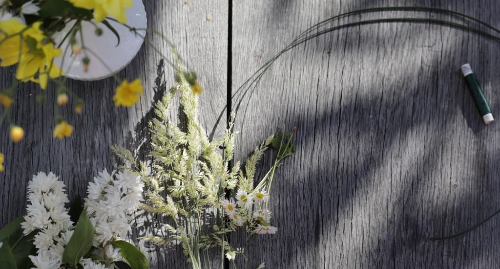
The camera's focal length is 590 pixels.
Q: I'm curious how wide the green leaf at <79, 240> is.
A: around 2.9 cm
Q: how wide would u say the spool of green wire at <477, 94> is
A: around 1.7 cm
Q: Measured side to side, is the white flower cluster at <48, 219> larger than 3 cm? (Y/N)
A: Y
Q: Please, the length of the yellow flower at <38, 58>?
A: around 6.9 cm
